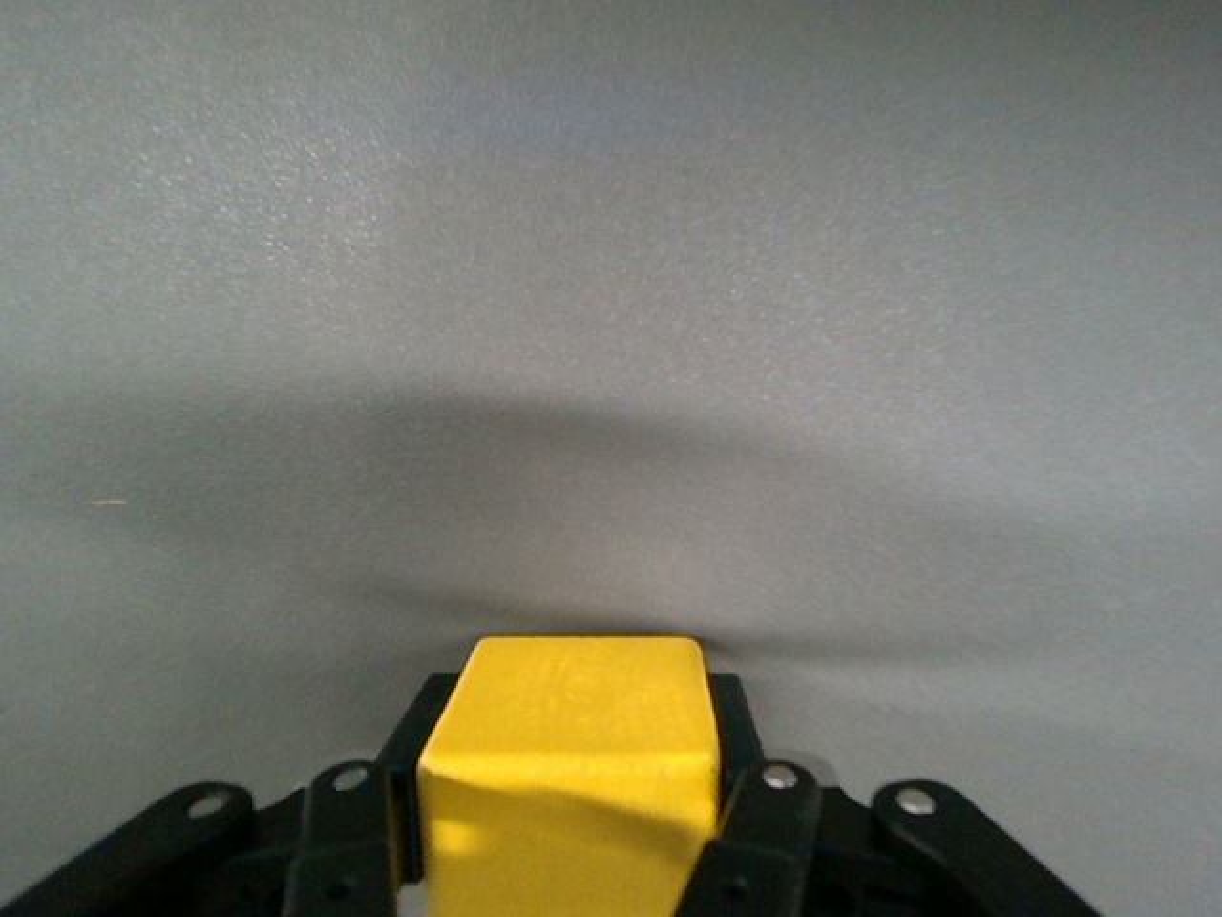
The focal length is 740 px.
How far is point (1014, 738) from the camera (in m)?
0.171
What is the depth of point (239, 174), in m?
0.149
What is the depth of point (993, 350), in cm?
15.7
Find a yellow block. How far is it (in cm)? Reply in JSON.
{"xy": [566, 772], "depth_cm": 11.8}
